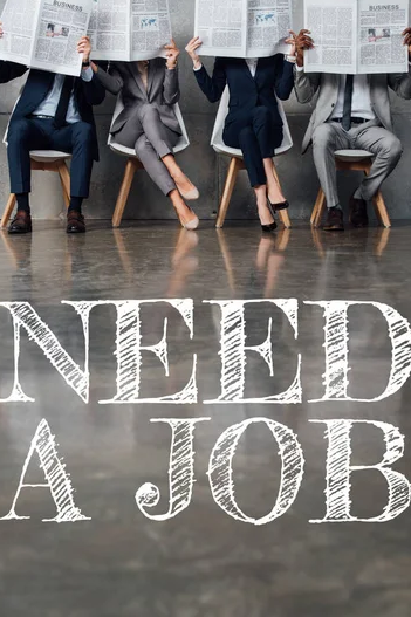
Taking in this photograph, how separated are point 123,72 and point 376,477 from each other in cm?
435

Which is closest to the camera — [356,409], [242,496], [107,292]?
[242,496]

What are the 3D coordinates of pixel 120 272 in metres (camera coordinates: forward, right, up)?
(3.37, -0.30, 0.13)

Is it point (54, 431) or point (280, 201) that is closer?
point (54, 431)

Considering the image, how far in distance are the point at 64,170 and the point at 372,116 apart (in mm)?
1764

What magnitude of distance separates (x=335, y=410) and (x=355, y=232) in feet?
11.4

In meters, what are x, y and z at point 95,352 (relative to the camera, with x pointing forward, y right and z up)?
(2.17, -0.25, -0.10)

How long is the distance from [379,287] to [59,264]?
1267mm

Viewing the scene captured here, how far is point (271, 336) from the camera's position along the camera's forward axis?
92.3 inches

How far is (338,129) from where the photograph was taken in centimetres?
542

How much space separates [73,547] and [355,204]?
4537mm

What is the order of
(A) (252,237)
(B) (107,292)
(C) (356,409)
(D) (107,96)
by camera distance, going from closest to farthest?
(C) (356,409), (B) (107,292), (A) (252,237), (D) (107,96)

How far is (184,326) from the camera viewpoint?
247cm

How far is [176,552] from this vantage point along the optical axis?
1283 millimetres

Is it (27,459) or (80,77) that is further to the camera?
(80,77)

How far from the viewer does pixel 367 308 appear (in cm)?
266

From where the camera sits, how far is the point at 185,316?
2.56 meters

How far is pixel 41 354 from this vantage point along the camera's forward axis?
2144mm

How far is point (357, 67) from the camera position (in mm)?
5244

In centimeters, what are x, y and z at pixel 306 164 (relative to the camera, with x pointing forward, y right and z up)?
(624, 65, 93)

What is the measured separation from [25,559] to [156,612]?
21 cm

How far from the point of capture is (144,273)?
131 inches
